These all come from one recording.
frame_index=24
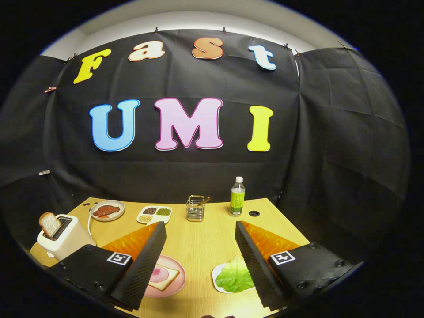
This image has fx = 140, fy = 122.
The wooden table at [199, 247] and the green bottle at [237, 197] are 0.291 m apart.
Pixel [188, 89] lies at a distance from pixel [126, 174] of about 0.665 m.
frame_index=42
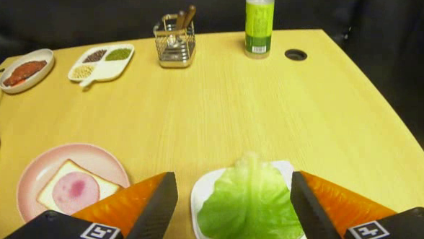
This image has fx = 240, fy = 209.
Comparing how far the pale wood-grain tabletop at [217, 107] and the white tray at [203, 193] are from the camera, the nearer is the white tray.
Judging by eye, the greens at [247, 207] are 0.250 m from the camera.
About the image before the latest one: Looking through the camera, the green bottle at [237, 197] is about 0.606 m away.
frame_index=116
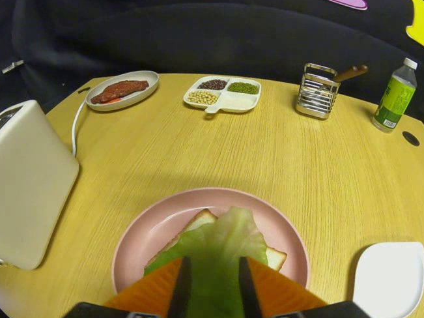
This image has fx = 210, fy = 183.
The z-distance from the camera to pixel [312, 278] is 0.180 m.
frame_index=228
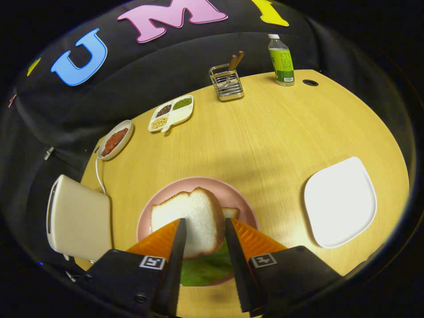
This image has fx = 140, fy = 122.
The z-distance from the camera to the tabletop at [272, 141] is 0.255 m.
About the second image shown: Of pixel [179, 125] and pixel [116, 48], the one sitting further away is pixel [116, 48].
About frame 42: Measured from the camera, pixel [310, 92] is 0.412 m away.
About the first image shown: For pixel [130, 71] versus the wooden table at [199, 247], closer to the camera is the wooden table at [199, 247].
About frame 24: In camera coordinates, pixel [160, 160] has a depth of 0.758 m.
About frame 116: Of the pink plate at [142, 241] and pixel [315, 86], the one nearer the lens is the pink plate at [142, 241].
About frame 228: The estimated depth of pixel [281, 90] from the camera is 0.348 m.
